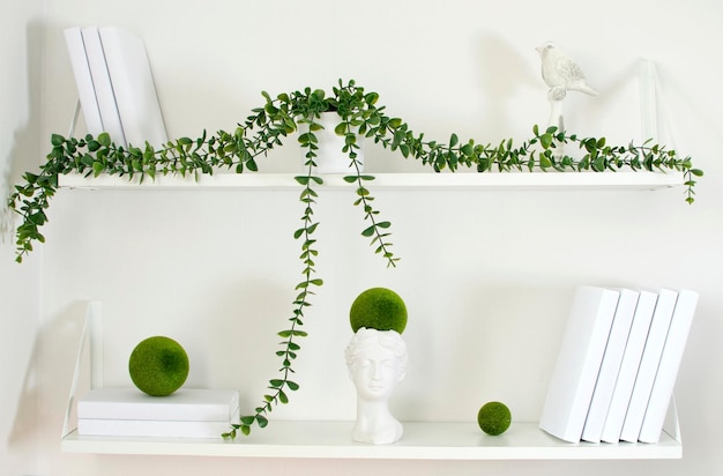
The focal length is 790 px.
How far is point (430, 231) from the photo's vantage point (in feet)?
4.22

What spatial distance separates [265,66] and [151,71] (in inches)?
7.3

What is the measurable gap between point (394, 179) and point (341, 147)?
89 mm

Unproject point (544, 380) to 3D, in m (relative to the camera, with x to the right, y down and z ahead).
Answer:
(0.30, 0.23, 1.28)

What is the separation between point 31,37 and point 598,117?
0.93 meters

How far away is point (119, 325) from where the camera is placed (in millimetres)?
1306

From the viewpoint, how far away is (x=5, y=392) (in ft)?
3.97

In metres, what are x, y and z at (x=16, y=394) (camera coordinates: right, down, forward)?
(-0.55, 0.25, 1.25)

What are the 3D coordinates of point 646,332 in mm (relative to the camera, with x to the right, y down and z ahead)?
(410, 135, 1133)

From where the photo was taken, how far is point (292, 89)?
1295mm

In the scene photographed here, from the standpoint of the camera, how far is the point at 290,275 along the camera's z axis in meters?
1.30

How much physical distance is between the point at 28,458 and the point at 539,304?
0.87 meters

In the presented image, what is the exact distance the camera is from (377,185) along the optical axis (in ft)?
3.69

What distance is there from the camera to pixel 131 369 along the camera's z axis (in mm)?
1201

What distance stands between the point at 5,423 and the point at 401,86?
818 millimetres

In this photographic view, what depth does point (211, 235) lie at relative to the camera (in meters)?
1.30

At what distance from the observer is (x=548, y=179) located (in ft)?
3.65

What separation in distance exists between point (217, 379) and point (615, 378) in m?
0.63
